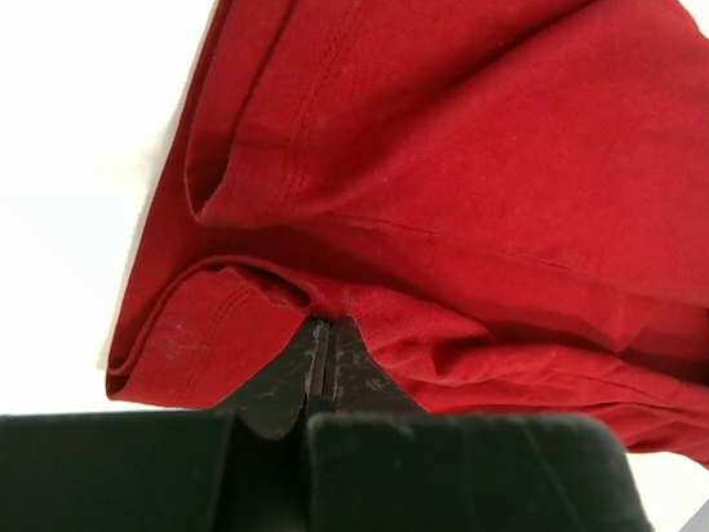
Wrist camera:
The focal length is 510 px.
[request] Which is at a greater distance from the camera, pixel 381,239 or pixel 145,27?
[reply] Pixel 381,239.
[request] Which is at a greater distance from the camera, pixel 647,112 or pixel 92,388?
[reply] Pixel 647,112.
[request] Which is at a greater distance from the camera, pixel 123,404 or pixel 25,233?
[reply] Pixel 123,404.
[request] How far away from the viewer does pixel 543,181 sit, in centimeters?
[reply] 23.0 cm.
[request] Pixel 145,27 to pixel 123,404, how far, in centimeters?
[reply] 14.0 cm.
[request] Give an estimate of the distance between pixel 92,388 and pixel 543,181. Report lengths in centimeters.
[reply] 20.8 cm.
